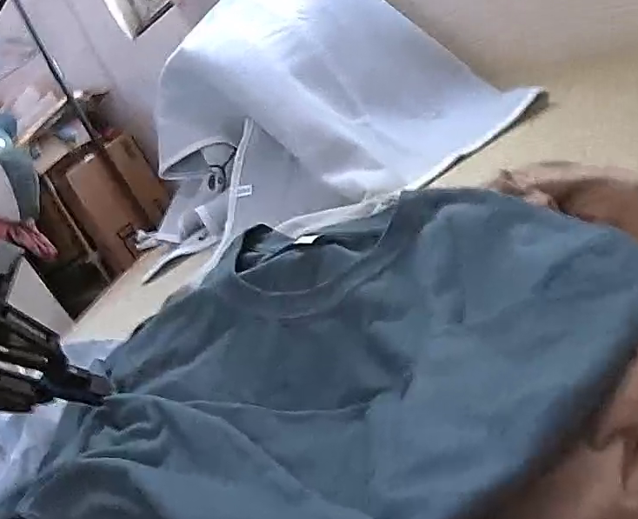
> Which of pixel column 122, row 38 and pixel column 91, row 505 is at the greater distance from the camera? Format: JSON
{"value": "pixel column 122, row 38"}
> If you measured straight from pixel column 91, row 505 to pixel column 122, row 38 with a ruler, what would you get in meters? Format: JSON
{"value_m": 1.549}
> whats closer to the camera pixel column 283, row 352 or pixel column 141, row 181
Format: JSON
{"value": "pixel column 283, row 352"}
> How far is pixel column 497, row 260 from where the picture was taken in meters? Format: JSON
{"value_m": 0.278}
